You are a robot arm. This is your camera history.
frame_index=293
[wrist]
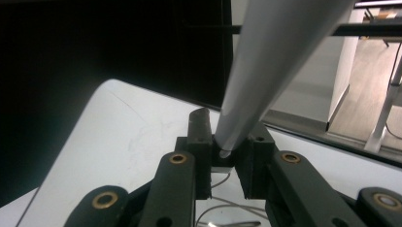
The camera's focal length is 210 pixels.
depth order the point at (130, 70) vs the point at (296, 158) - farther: The point at (130, 70).
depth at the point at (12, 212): 371 millimeters.
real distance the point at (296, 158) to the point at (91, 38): 929 millimeters.
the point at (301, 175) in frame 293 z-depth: 61 millimeters.
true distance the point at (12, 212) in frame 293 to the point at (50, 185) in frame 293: 242 millimeters.
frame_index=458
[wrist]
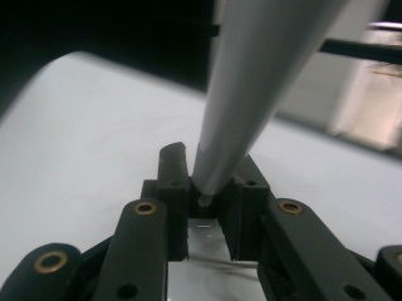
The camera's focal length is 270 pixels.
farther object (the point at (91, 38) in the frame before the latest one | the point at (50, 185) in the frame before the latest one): The point at (91, 38) in the frame before the latest one.
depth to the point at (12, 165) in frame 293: 694 millimeters.
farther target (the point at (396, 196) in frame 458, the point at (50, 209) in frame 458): The point at (50, 209) in frame 458.
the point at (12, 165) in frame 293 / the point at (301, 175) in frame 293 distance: 918 millimeters.
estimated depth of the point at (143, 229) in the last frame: 62 millimeters.
